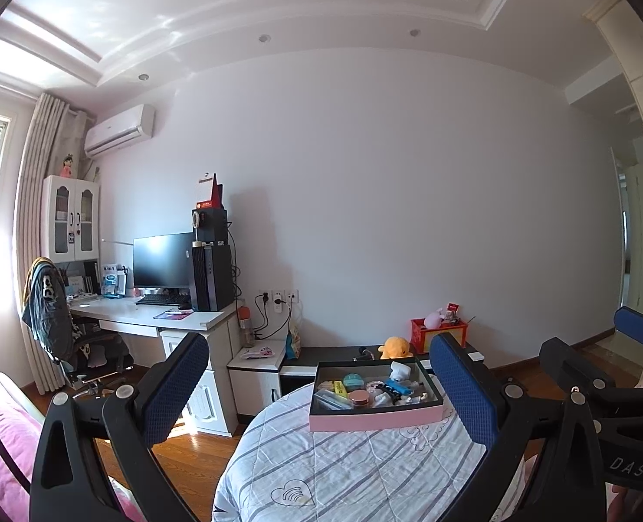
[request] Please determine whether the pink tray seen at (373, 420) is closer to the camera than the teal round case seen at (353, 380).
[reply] yes
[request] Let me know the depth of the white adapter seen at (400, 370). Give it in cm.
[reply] 63.4 cm
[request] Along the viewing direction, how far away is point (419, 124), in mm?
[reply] 1585 mm
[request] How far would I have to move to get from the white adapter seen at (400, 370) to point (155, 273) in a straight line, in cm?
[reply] 162.9 cm
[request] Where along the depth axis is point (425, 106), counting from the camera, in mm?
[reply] 1572 mm
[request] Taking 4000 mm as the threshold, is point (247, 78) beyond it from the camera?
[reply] no
